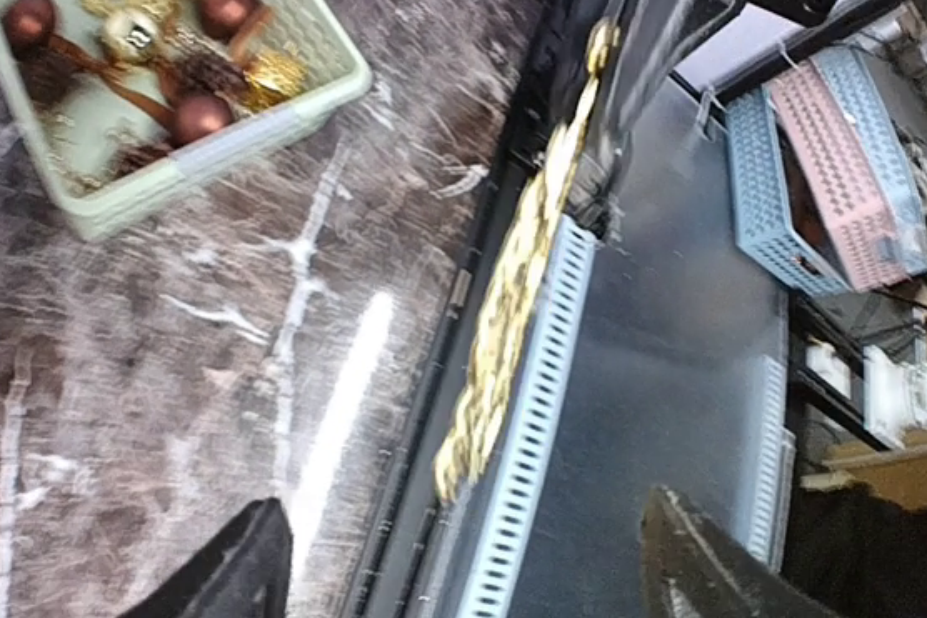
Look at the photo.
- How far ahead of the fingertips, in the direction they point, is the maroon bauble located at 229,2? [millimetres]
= 343
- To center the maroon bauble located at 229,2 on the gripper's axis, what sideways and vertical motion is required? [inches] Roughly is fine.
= 7 to the left, then 3 up
